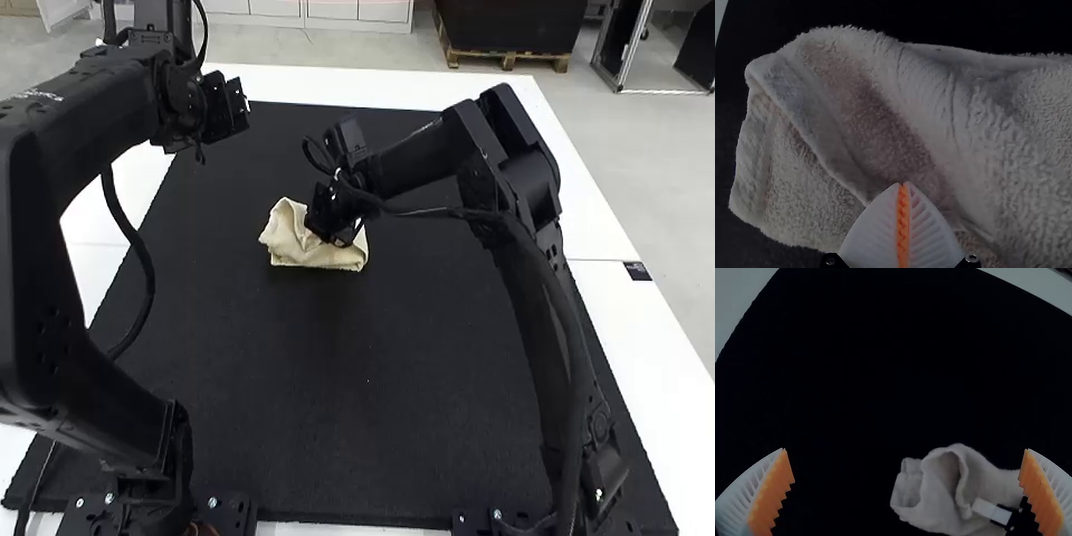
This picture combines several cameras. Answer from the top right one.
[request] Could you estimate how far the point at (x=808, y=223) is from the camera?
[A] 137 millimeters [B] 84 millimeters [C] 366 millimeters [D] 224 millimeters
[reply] A
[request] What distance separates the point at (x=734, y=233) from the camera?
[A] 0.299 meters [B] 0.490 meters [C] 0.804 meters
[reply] A
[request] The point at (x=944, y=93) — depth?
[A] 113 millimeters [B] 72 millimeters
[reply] A
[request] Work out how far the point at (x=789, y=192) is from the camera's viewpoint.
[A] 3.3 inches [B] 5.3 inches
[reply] B
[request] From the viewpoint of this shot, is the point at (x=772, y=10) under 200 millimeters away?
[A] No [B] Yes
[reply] A
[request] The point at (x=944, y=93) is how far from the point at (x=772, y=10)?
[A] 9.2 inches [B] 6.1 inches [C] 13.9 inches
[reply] A
